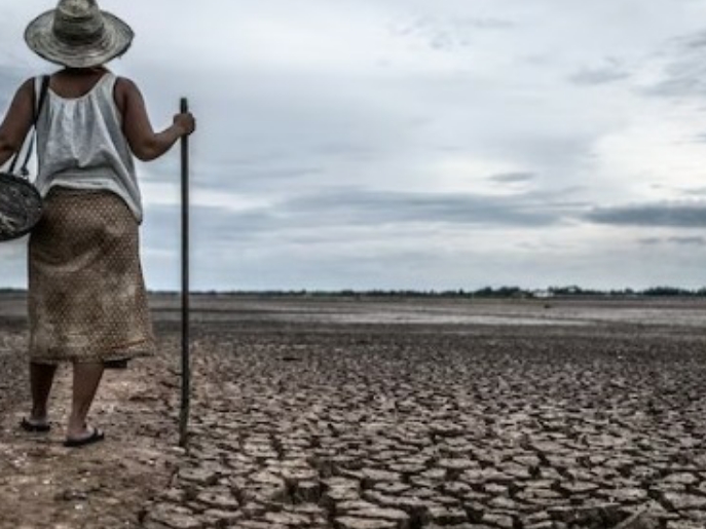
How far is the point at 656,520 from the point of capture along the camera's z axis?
3445mm

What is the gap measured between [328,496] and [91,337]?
3.96 feet

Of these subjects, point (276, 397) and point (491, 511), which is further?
point (276, 397)

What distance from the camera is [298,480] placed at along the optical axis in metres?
4.05

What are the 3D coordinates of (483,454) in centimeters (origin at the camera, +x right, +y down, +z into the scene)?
(62, 90, 469)

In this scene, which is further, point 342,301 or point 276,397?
point 342,301

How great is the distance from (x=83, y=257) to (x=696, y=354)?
9.50 metres

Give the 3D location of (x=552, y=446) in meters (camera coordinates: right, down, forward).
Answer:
(0.99, 0.90, 4.92)

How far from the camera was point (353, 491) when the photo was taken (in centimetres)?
388

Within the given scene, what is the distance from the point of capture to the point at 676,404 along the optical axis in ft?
22.0

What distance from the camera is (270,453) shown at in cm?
460

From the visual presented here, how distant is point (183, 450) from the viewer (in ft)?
15.0

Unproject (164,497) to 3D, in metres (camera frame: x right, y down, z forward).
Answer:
(-0.68, 0.85, 3.64)

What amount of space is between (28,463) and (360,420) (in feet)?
7.11

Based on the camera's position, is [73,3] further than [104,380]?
No

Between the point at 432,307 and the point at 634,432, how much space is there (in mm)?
39934

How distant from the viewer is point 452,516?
3536mm

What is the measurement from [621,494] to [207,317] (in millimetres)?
22800

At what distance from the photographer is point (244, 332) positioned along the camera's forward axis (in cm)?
1734

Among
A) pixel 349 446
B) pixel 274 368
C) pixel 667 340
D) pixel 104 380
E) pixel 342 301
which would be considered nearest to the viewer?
pixel 349 446

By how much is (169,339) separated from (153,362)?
4.94m

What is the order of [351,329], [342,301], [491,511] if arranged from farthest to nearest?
[342,301] > [351,329] > [491,511]

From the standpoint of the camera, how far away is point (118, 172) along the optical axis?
13.8ft
